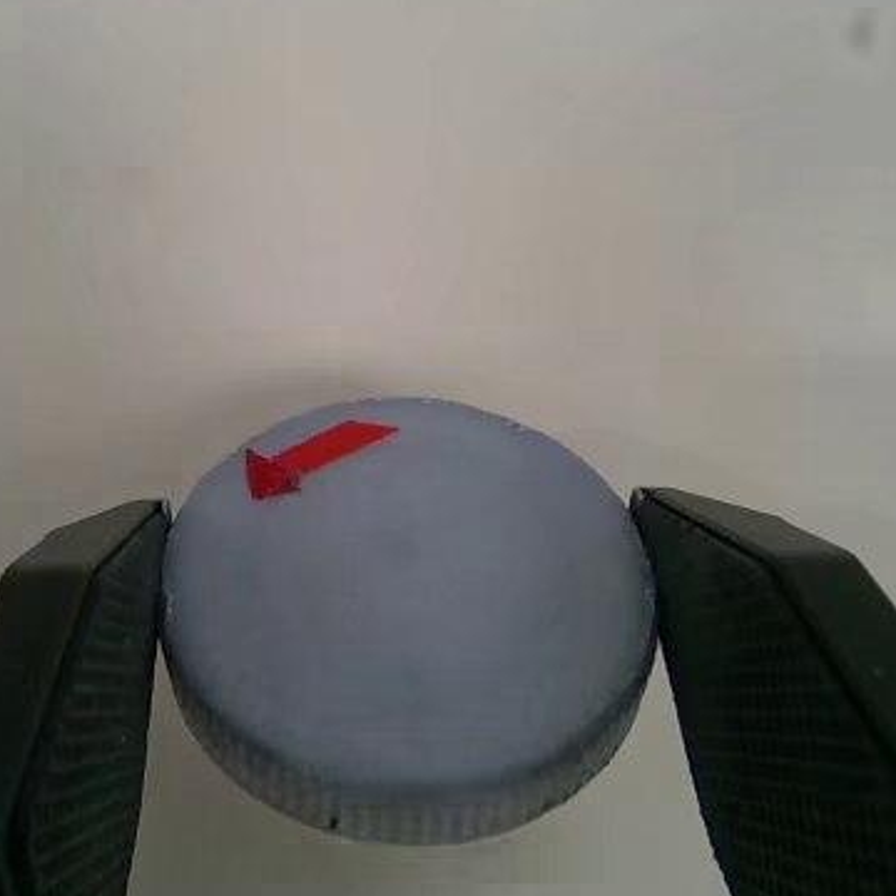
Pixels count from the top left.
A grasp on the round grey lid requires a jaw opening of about 45mm.
